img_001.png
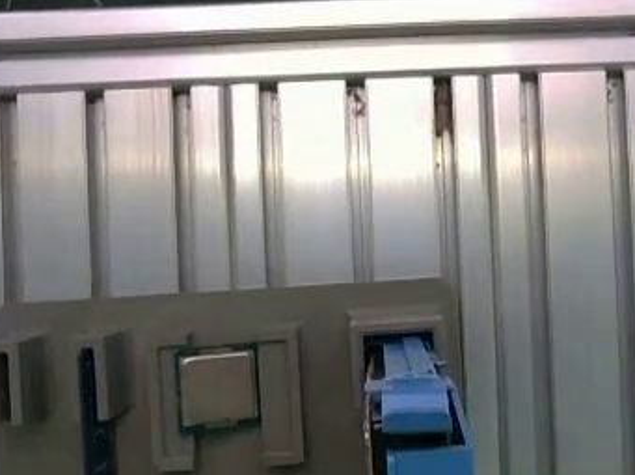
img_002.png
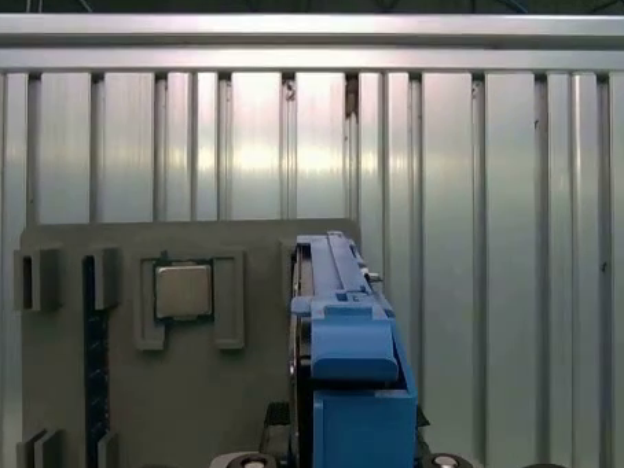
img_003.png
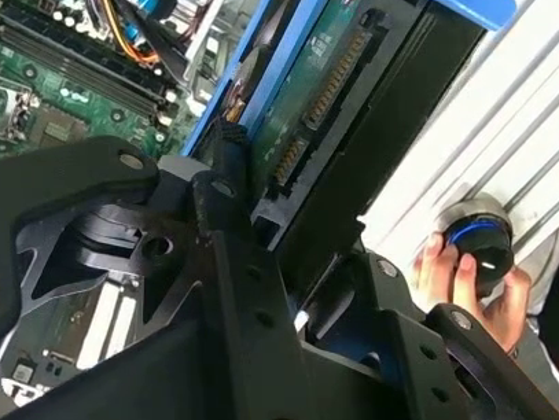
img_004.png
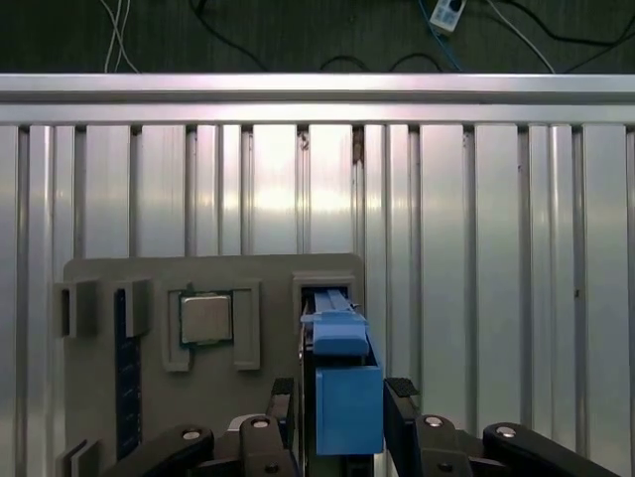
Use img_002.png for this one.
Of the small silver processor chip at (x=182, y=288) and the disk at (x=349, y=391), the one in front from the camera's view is the disk.
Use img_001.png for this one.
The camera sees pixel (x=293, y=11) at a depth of 34 cm.
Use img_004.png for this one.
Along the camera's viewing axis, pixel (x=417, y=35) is 113 cm out.
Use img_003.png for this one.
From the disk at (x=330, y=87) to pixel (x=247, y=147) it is 4 cm.
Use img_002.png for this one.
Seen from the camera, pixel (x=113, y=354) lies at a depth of 33 cm.
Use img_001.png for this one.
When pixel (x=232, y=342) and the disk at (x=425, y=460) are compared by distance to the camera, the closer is the disk at (x=425, y=460).
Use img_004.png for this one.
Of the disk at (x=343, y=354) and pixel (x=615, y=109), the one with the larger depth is pixel (x=615, y=109).
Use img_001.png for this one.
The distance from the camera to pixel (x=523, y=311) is 33 cm.
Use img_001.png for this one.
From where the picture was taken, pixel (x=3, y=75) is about 35 cm away.
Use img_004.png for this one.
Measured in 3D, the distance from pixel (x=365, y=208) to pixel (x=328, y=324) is 17 cm.
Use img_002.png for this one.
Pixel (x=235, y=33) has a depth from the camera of 34 cm.
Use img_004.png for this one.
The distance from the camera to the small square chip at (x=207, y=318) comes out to 26 cm.
